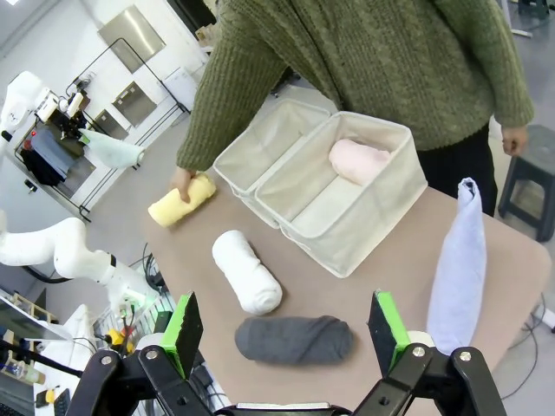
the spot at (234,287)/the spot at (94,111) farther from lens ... spot at (94,111)
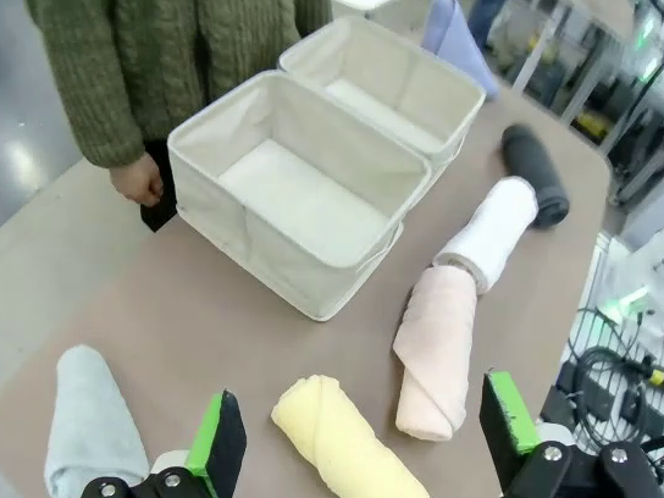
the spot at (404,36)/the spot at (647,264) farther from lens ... spot at (404,36)
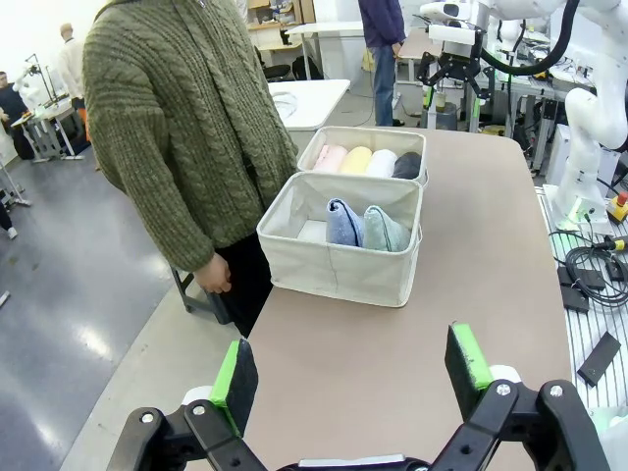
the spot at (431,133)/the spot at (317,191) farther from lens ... spot at (431,133)
